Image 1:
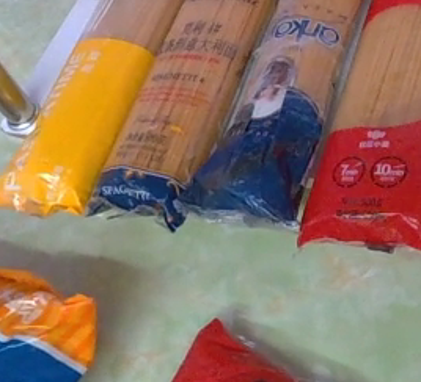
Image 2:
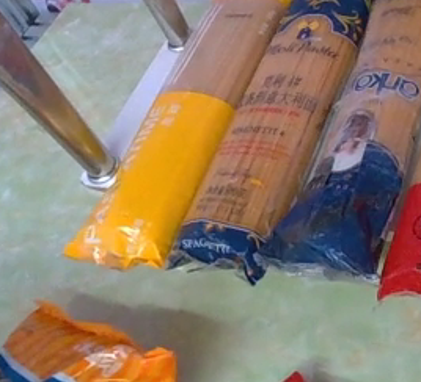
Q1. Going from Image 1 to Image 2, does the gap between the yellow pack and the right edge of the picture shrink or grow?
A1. Shrink

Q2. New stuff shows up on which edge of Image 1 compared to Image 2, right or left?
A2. Right

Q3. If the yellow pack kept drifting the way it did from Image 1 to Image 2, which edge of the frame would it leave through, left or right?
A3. Right

